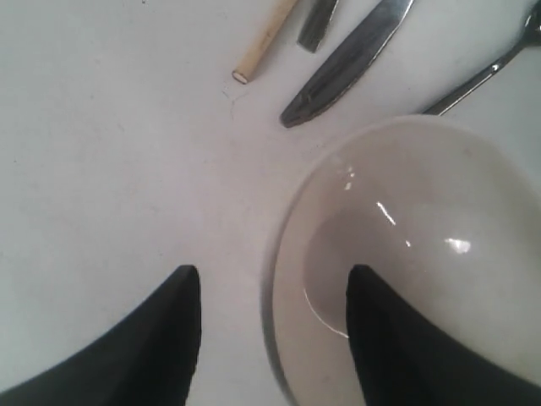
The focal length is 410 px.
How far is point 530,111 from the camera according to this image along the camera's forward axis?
226mm

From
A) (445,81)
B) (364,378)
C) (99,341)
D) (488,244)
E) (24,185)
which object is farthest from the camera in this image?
(445,81)

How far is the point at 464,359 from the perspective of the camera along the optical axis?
73 millimetres

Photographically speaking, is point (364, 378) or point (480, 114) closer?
point (364, 378)

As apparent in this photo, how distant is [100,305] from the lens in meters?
0.15

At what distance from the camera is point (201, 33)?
0.17 metres

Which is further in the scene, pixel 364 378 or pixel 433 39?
pixel 433 39

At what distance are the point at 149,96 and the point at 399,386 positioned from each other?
133 millimetres

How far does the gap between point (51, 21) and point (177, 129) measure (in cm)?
5.9

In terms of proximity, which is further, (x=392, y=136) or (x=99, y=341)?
(x=392, y=136)

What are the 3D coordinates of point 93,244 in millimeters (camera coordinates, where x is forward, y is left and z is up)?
(151, 63, -22)

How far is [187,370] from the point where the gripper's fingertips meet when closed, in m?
0.03

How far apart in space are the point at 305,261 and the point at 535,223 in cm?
8.9

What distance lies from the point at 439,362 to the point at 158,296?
0.196 feet

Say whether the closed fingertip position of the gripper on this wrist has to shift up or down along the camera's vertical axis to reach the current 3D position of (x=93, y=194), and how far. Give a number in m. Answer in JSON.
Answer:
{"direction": "up", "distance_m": 0.028}

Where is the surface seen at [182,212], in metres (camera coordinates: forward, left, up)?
(0.163, 0.034, -0.011)

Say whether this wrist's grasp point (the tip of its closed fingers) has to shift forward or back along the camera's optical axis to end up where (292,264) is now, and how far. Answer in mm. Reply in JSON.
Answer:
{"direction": "forward", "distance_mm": 54}

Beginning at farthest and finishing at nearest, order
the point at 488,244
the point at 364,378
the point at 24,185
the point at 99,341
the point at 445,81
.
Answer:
the point at 445,81
the point at 488,244
the point at 24,185
the point at 364,378
the point at 99,341

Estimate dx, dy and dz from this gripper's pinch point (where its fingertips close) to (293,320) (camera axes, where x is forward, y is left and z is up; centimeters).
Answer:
(5.2, -0.8, -2.4)

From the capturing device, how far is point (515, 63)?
0.23 metres

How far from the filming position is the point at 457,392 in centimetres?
6.2

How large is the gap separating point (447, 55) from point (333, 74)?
6.9cm

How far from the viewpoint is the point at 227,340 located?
0.16 meters

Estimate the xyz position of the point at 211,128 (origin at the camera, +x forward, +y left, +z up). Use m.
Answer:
(0.170, 0.023, 0.023)

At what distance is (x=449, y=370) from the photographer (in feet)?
0.23

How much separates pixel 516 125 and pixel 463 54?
4.7 centimetres

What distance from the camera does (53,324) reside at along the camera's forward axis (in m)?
0.14
